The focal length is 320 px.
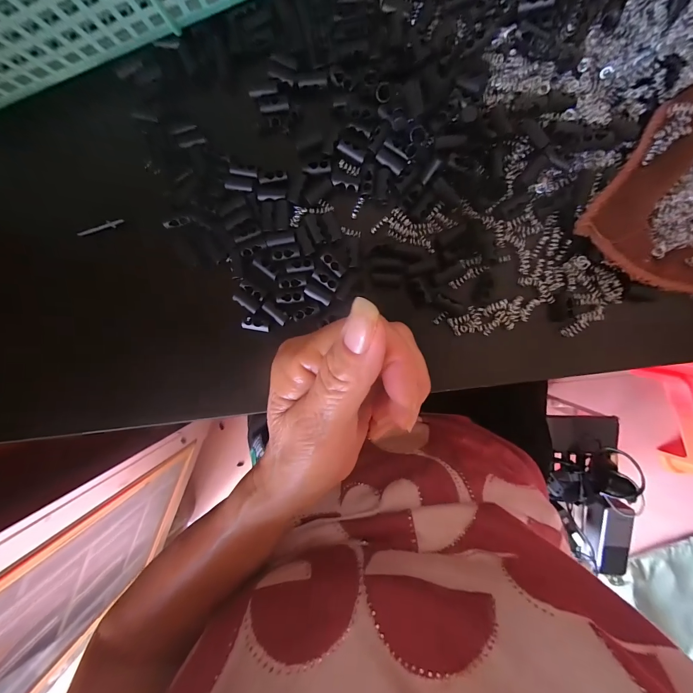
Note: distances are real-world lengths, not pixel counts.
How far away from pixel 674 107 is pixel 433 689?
33.2cm

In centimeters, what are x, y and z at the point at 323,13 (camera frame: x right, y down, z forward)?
(-1.4, -20.0, 19.4)

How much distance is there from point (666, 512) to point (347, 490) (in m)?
1.140

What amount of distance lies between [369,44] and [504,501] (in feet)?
1.173

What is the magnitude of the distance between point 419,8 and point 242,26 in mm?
106

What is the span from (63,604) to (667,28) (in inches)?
40.02

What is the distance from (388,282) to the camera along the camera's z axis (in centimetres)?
20.0

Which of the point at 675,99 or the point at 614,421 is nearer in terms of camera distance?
the point at 675,99

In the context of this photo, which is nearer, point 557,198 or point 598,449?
point 557,198

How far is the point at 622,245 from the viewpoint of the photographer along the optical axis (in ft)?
0.584

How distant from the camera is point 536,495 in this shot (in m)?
0.307

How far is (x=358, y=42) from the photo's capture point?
0.630 feet

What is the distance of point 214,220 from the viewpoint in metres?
0.204

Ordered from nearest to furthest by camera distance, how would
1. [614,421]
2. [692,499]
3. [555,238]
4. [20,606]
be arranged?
1. [555,238]
2. [20,606]
3. [614,421]
4. [692,499]

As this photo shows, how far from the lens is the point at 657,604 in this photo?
0.928 meters

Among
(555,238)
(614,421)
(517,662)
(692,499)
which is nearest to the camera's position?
(517,662)

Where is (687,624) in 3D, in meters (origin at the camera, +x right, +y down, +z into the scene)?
(0.996, 0.810, 0.941)

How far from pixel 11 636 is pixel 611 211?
0.888 meters

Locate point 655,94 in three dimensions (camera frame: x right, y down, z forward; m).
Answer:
(0.173, -0.141, 0.181)

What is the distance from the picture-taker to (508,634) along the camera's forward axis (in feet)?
0.567

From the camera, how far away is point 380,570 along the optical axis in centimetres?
21.3

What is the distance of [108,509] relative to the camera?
0.565 metres

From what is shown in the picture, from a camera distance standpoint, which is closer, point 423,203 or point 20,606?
point 423,203
